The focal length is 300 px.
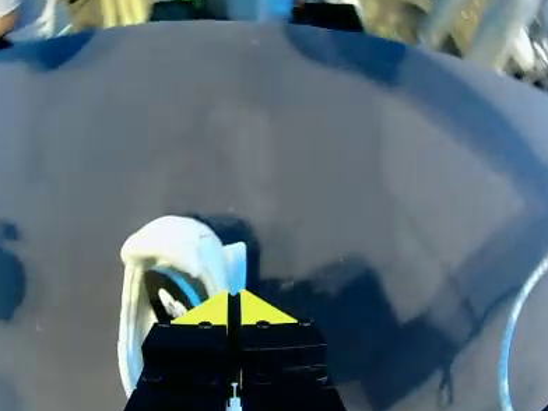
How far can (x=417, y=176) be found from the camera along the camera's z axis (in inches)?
11.78

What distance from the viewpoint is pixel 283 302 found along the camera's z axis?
267 mm

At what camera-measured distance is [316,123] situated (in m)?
0.301

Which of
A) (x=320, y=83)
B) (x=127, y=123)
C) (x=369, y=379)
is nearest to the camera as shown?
(x=369, y=379)

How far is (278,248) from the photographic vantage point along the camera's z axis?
27.6cm

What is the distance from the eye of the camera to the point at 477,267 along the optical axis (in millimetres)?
286

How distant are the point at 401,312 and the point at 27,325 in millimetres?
416

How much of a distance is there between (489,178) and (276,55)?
1.028ft

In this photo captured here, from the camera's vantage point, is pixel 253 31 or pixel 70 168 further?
pixel 253 31

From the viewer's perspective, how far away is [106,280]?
25.6cm

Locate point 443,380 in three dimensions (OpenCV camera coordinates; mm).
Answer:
(205, 208, 260)

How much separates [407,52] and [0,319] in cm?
63.6

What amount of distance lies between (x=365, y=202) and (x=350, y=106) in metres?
0.106

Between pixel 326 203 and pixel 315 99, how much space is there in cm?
11.3

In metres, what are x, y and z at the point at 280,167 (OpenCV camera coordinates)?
(0.006, -0.038, 0.290)

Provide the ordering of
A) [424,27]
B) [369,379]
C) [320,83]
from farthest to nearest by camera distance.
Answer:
[424,27]
[320,83]
[369,379]

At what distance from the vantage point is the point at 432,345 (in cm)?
26.8

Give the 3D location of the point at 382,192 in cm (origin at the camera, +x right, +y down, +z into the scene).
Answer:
(11.3, -1.2, 29.3)

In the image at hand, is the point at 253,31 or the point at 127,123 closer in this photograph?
the point at 127,123

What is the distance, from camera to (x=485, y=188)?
0.305 meters

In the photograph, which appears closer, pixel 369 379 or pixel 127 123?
pixel 369 379

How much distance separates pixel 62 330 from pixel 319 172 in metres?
0.325

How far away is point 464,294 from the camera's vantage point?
0.918 feet
